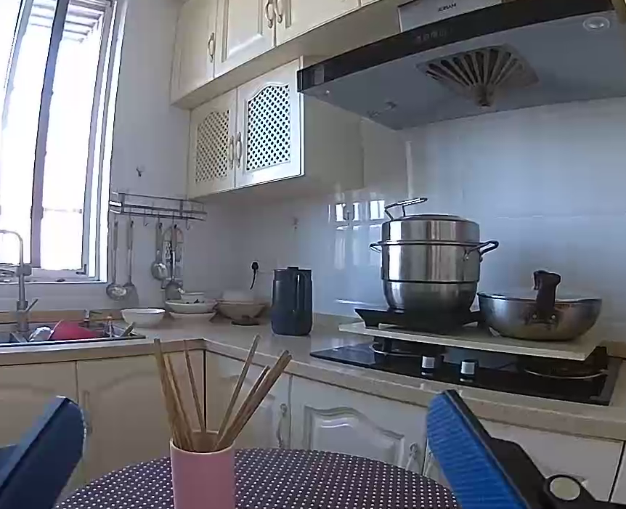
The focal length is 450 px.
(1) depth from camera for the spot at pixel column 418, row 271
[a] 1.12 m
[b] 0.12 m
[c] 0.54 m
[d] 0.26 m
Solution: a
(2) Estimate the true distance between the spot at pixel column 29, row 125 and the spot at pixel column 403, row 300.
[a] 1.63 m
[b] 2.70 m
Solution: a
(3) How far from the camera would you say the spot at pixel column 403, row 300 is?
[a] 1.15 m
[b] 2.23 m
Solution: a
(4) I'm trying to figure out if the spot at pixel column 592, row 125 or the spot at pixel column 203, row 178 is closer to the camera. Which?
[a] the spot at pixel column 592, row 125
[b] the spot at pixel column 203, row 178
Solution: a
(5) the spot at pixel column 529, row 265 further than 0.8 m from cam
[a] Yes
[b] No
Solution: a
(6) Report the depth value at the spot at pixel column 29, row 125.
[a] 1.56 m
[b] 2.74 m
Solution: a
